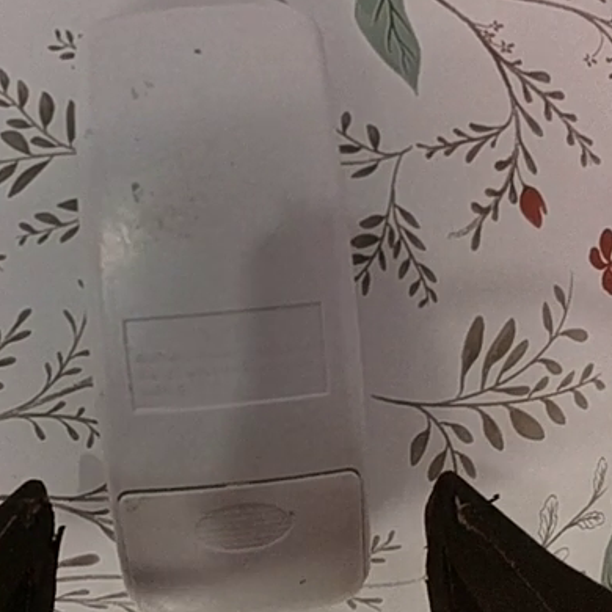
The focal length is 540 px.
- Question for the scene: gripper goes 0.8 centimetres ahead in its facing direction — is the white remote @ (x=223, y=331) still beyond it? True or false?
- True.
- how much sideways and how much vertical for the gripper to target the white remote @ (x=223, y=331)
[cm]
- Left: 0.3 centimetres / up: 2.9 centimetres.
